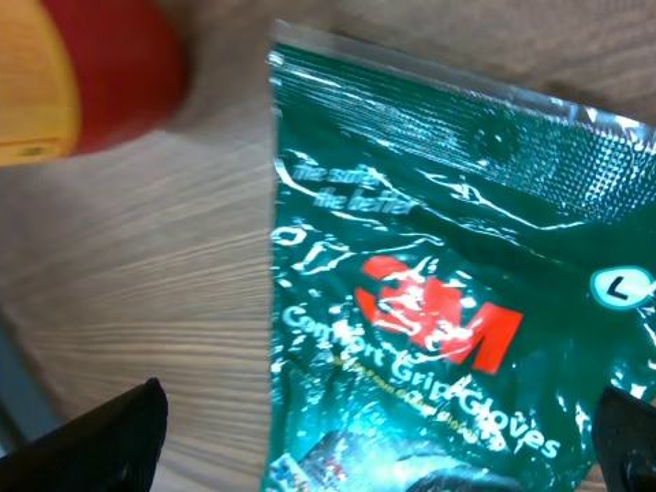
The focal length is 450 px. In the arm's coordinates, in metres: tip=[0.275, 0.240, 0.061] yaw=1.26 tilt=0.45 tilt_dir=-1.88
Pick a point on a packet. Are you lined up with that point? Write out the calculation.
Packet: at (522, 239)
Spot straight below the gripper: (457, 288)
Gap right in the picture ≈ 0.017 m
Gap up in the picture ≈ 0.019 m
Picture right, in the arm's axes = (cos(yaw), sin(yaw)) = (cos(1.26), sin(1.26)) = (0.306, 0.952)
Picture up, in the arm's axes = (-sin(yaw), cos(yaw)) = (-0.952, 0.306)
Move = gap right · picture right + gap up · picture up = 0.017 · (0.306, 0.952) + 0.019 · (-0.952, 0.306) = (-0.013, 0.022) m
New position = tip + move = (0.275, 0.240) + (-0.013, 0.022) = (0.262, 0.262) m
Length of the move = √((-0.013)² + 0.022²) = 0.026 m
Lined up (within 0.02 m)? 0.026 ≥ 0.02, so no
